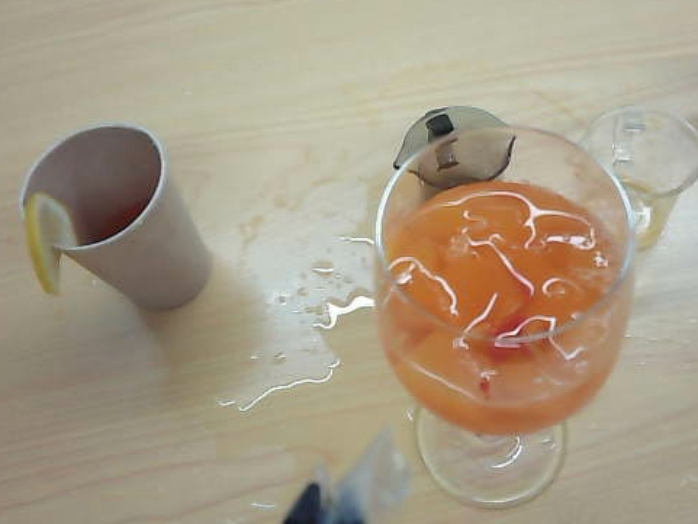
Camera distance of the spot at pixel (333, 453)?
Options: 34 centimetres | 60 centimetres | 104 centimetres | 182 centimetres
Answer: 34 centimetres
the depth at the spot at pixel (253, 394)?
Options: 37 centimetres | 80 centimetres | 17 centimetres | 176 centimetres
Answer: 37 centimetres
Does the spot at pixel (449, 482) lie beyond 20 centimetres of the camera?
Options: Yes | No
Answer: Yes
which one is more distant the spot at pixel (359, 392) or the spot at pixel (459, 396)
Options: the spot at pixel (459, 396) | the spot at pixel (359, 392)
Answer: the spot at pixel (359, 392)
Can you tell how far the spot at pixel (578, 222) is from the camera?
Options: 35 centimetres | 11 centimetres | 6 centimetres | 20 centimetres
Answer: 20 centimetres
